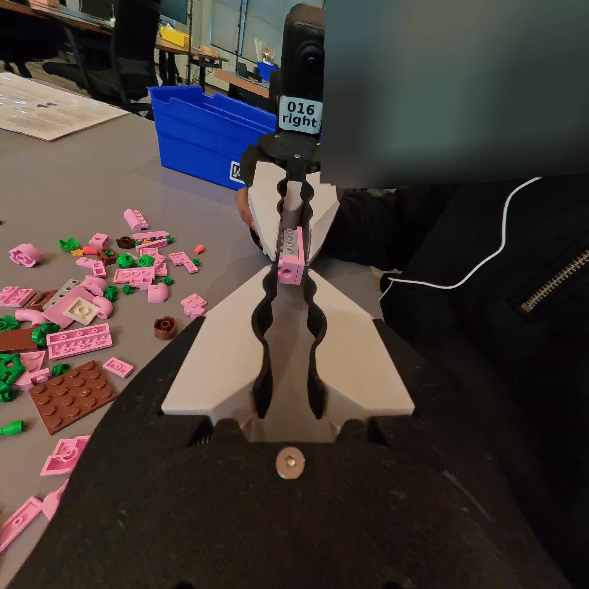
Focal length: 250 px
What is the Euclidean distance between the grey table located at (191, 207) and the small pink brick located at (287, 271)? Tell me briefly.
Around 26.5 cm.
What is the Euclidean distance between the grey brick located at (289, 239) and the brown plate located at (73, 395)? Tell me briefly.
~16.0 cm
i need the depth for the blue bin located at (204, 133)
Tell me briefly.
Somewhere near 37.1 cm.
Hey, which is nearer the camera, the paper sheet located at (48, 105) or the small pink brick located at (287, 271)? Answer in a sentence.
Pretty sure it's the small pink brick.
